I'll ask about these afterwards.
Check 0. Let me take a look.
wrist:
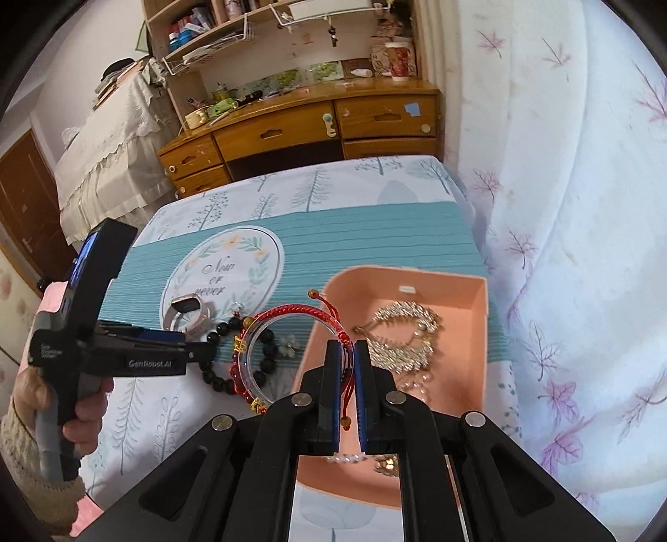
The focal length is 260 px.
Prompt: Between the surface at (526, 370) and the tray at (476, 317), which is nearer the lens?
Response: the tray at (476, 317)

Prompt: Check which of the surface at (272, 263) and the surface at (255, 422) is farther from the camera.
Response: the surface at (272, 263)

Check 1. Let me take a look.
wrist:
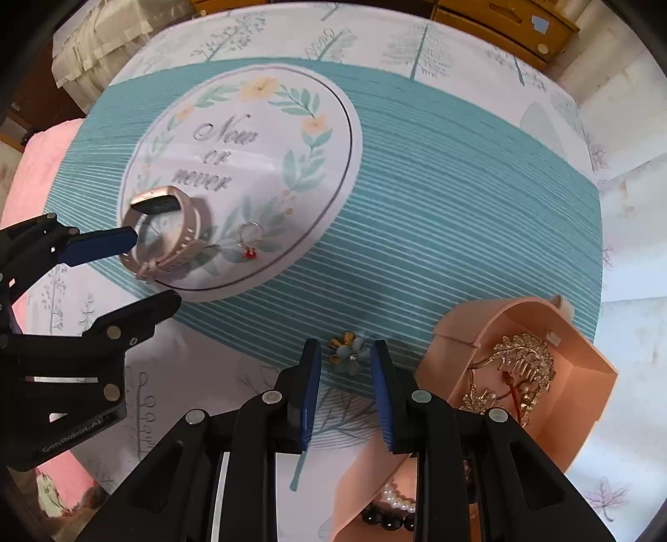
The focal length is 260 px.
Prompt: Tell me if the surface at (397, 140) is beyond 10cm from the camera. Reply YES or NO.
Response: YES

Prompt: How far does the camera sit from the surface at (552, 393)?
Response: 13.0cm

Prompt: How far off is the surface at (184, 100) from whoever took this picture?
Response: 15.1cm

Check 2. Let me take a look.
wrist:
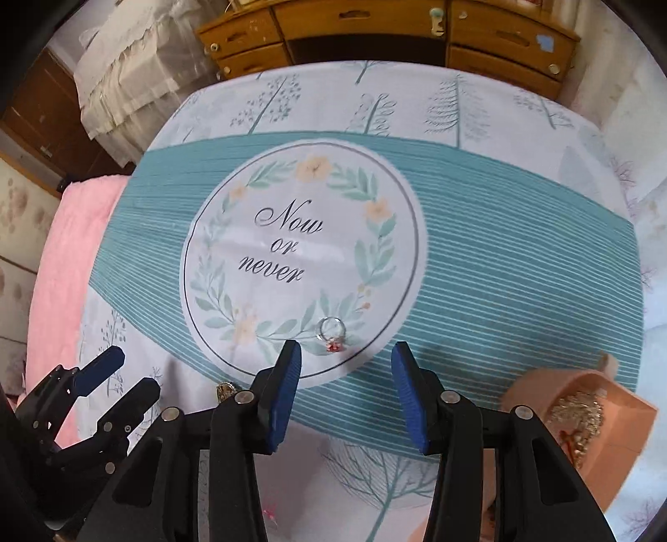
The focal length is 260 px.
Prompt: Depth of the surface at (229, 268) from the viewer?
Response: 18.4cm

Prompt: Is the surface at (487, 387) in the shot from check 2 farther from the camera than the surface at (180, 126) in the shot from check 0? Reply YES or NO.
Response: NO

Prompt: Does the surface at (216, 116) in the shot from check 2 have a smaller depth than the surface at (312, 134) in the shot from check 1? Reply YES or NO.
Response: NO

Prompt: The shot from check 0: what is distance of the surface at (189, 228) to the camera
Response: 41.3cm

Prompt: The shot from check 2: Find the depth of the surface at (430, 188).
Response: 17.0cm

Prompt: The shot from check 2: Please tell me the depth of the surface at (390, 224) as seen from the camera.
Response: 16.8cm

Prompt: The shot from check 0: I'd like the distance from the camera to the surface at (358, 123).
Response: 73.6cm

